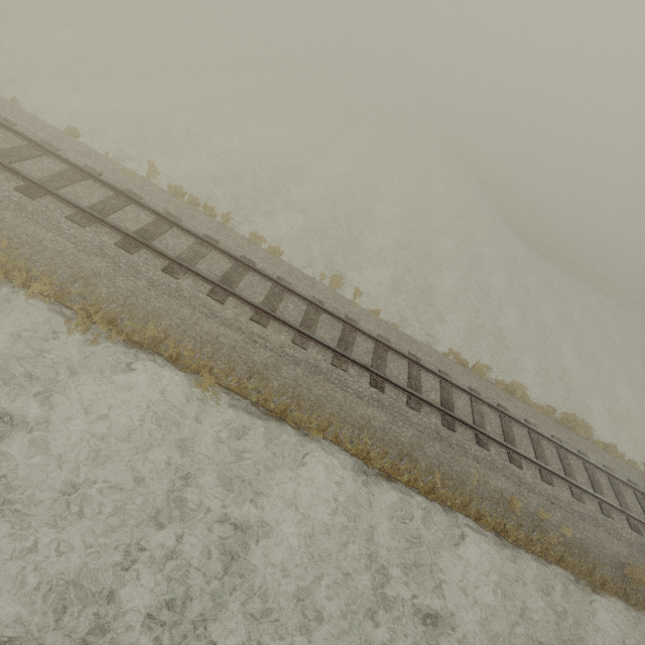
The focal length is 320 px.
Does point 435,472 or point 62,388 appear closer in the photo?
point 62,388

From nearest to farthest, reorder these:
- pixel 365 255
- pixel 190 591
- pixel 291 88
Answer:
pixel 190 591
pixel 365 255
pixel 291 88

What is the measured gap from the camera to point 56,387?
715 centimetres

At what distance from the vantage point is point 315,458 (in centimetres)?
888

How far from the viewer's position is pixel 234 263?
35.4 feet

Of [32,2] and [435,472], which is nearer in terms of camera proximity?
[435,472]

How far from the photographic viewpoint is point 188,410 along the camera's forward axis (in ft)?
26.7

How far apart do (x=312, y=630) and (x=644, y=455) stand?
21611 mm

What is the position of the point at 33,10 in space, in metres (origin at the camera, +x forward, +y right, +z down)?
(18.47, -16.54, -17.86)

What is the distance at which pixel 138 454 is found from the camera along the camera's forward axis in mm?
7062

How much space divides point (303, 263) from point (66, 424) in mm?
10087

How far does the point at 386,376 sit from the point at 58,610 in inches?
344

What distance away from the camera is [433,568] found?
27.6 feet

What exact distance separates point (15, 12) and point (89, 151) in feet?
48.9

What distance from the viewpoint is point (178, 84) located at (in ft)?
69.7

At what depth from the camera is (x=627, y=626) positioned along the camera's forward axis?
10.0 metres

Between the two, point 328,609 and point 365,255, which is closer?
point 328,609

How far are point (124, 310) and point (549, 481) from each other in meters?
14.6

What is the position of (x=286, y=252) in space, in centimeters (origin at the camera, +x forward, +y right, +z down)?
(1434, -159, -311)

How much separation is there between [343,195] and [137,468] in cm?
1953

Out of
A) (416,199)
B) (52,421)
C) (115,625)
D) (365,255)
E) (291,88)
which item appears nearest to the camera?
(115,625)
